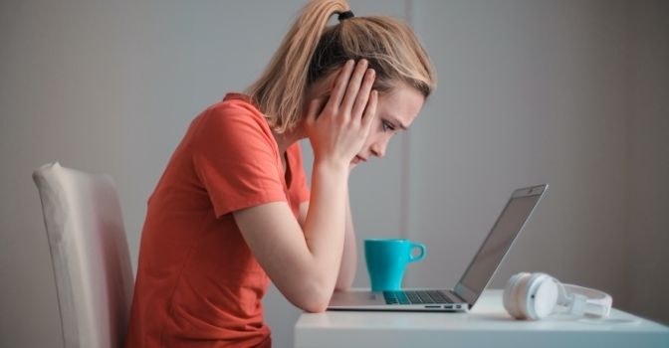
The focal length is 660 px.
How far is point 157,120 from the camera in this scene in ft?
7.31

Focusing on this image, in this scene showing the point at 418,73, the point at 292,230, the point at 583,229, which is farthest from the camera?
the point at 583,229

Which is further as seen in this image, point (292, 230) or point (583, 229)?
point (583, 229)

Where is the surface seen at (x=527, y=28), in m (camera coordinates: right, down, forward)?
(0.63, -0.48, 2.18)

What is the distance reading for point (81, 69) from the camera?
2.24 m

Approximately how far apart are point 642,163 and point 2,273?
6.87ft

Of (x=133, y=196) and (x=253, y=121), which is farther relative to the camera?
(x=133, y=196)

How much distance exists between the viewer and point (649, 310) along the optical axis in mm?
2023

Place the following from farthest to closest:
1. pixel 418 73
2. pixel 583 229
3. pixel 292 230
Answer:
pixel 583 229, pixel 418 73, pixel 292 230

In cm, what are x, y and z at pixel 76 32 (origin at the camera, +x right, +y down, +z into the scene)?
(-87, -48, 223)

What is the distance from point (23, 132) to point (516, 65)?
65.1 inches

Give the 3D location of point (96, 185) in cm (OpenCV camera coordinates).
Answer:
(-37, 2, 103)

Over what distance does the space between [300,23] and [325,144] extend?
9.7 inches

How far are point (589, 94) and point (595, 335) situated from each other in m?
1.54

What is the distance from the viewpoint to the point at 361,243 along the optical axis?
222 cm

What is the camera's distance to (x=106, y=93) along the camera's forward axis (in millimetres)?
2236

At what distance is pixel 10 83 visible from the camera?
2225 mm

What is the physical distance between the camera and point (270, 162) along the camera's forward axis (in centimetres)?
98

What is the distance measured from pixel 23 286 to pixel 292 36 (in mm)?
1540

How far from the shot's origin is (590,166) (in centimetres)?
213

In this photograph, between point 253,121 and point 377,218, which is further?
point 377,218

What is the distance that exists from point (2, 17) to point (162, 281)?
163 cm

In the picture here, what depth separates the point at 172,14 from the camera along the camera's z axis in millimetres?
2238
